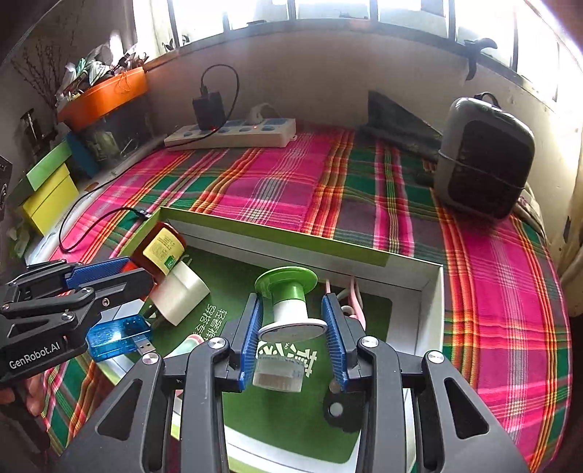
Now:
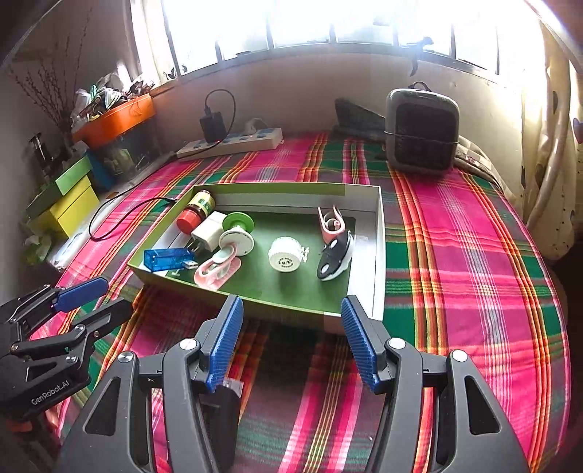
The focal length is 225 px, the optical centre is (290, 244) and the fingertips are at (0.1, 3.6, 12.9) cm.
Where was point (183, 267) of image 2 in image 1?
[136, 350]
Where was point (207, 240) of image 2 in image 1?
[168, 314]
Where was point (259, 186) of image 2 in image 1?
[252, 225]
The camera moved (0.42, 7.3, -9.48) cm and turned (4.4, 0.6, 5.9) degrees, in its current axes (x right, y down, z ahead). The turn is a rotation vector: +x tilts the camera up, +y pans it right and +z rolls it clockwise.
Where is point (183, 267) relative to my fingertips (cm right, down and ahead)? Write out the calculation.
In image 1: (136, 350)
Lens distortion: too large to triangulate
Estimated depth: about 21.2 cm
Right of the camera: about -11.0 cm
Down from the camera: about 2.4 cm
Offset = (right, down, depth) - fingertips = (-11.0, 2.4, 21.2) - (0.1, 3.6, 12.9) = (-11.1, -1.2, 8.3) cm
Between the fingers? no
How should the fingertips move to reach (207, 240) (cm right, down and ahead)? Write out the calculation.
In image 1: (168, 314)
Lens distortion: too large to triangulate
Estimated depth: about 22.3 cm
Right of the camera: about -8.6 cm
Down from the camera: about -0.4 cm
Offset = (right, down, depth) - fingertips = (-8.6, -0.4, 22.3) - (0.1, 3.6, 12.9) = (-8.7, -4.0, 9.4) cm
Between the fingers? no
